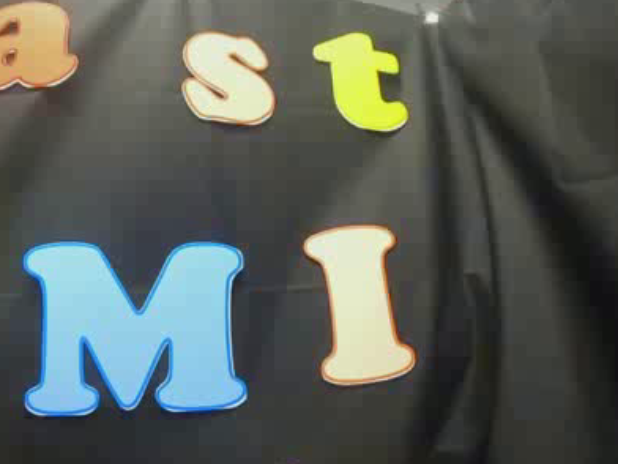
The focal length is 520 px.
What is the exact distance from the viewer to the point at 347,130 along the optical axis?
1.129 metres

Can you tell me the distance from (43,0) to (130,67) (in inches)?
12.42

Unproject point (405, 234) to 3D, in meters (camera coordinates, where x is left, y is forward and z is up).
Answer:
(-0.203, 1.061, -0.003)

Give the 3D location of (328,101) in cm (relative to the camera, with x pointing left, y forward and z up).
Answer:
(-5.8, 114.5, 33.4)

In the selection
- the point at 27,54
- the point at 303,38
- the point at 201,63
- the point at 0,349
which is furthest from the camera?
the point at 303,38

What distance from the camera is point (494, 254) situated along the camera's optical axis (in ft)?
3.288

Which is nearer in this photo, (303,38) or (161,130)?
(161,130)

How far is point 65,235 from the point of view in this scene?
0.795 m

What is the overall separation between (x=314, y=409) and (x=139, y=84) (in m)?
0.787

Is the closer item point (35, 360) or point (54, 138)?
point (35, 360)

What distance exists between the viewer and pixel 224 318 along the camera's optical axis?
84.6 centimetres

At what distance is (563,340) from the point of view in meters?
0.830

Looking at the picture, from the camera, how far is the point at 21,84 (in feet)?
2.853

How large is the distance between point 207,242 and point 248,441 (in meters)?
0.397

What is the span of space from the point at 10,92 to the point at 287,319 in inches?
28.60

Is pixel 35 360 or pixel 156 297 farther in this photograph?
pixel 156 297

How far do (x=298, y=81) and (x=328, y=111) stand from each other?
10.4cm

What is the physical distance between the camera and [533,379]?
0.836 metres

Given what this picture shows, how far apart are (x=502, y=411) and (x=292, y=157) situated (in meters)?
0.686

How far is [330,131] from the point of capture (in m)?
1.107

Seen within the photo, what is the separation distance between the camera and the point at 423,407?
3.115 ft

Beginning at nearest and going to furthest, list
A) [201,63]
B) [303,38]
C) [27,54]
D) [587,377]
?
[587,377]
[27,54]
[201,63]
[303,38]

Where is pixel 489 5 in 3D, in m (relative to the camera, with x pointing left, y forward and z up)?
(-0.511, 1.165, 0.655)
